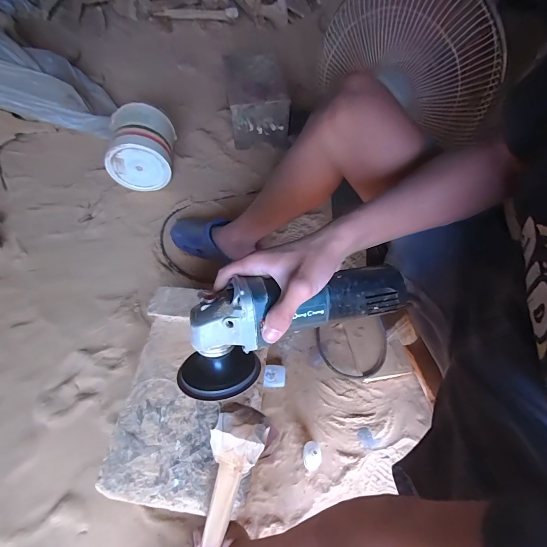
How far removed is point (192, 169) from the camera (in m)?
1.031

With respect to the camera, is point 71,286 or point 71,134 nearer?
point 71,286

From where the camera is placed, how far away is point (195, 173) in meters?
1.026

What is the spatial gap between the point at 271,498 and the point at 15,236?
35.85 inches

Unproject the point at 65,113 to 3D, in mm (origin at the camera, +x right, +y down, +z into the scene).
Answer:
(-648, -499, 949)

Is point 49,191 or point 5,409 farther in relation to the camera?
point 49,191

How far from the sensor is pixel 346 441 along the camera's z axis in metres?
0.583

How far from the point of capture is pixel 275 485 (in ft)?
1.803

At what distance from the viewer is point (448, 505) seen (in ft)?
0.677

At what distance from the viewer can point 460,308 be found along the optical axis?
389mm

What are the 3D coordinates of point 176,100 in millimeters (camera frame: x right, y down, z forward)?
(-446, -797, 1399)

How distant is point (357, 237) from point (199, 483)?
1.270 ft

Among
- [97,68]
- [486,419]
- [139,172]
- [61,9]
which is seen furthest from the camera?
[61,9]

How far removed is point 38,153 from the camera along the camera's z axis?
104.5 cm

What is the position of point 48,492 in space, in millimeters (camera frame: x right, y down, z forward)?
(-393, 382, 531)

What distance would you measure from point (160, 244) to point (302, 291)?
66.3 centimetres

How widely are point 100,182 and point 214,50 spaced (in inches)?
34.56

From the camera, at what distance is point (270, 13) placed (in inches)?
58.82

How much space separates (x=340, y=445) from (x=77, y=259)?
30.78 inches

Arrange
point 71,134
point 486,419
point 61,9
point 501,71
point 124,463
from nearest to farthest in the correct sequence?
point 486,419, point 124,463, point 501,71, point 71,134, point 61,9

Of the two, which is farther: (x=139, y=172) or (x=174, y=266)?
(x=139, y=172)

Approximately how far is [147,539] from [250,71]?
1.258 metres

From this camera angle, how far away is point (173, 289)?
0.574 metres
